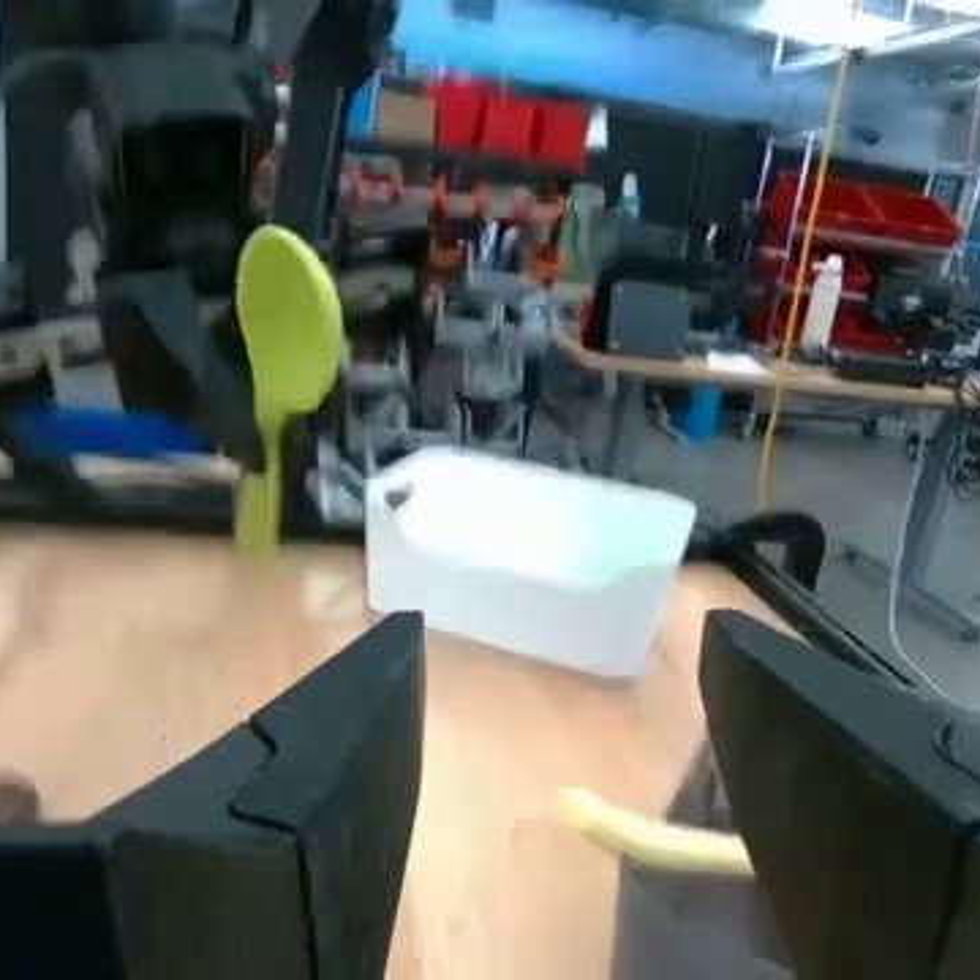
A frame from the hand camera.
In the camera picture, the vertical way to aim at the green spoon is up.
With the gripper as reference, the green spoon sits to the left.
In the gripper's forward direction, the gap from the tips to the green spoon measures 15.8 cm.
